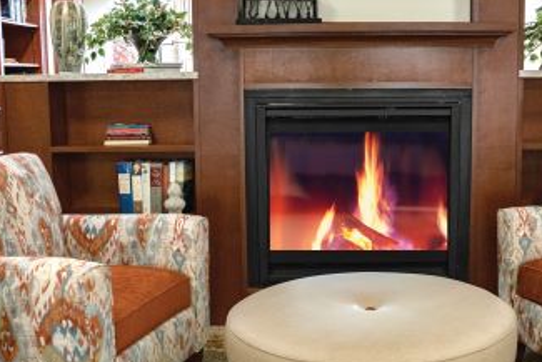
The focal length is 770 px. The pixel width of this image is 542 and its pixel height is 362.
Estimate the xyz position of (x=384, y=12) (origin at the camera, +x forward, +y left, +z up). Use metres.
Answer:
(3.62, -0.54, 0.80)

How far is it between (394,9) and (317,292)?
5.46 ft

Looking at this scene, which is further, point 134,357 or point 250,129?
point 250,129

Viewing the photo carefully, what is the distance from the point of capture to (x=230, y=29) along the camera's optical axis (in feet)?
11.2

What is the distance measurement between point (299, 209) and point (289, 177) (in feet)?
0.55

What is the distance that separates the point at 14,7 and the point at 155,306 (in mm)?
4842

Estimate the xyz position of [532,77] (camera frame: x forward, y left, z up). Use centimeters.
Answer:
(354, -124, 49)

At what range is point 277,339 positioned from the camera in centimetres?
213

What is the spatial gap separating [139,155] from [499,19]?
1899 millimetres

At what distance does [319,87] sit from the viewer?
11.7 ft

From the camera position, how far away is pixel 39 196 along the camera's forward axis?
10.0 ft

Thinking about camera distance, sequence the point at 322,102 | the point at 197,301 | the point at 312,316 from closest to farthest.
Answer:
the point at 312,316
the point at 197,301
the point at 322,102

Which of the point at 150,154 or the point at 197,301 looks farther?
the point at 150,154

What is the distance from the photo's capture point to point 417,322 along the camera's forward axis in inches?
85.8

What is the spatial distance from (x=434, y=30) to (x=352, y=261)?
47.2 inches

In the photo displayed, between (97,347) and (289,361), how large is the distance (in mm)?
600

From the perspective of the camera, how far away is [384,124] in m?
3.61

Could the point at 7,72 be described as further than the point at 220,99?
Yes

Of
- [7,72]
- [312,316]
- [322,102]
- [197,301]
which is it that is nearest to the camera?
[312,316]

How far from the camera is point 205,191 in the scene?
3721 millimetres

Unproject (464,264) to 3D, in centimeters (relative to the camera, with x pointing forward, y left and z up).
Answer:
(362, -93, -40)

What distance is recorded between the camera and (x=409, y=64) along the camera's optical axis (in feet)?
11.5

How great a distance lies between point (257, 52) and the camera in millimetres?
3573
